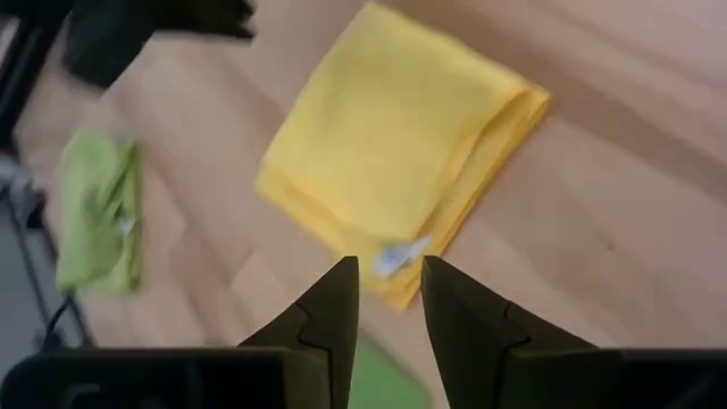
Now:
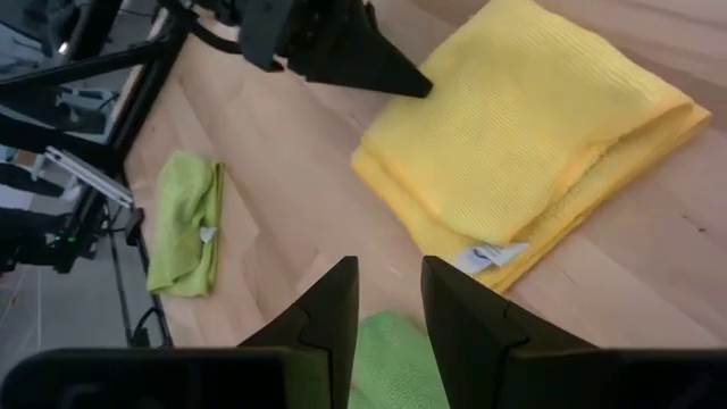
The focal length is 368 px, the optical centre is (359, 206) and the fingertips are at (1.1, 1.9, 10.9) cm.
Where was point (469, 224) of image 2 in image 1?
[378, 225]
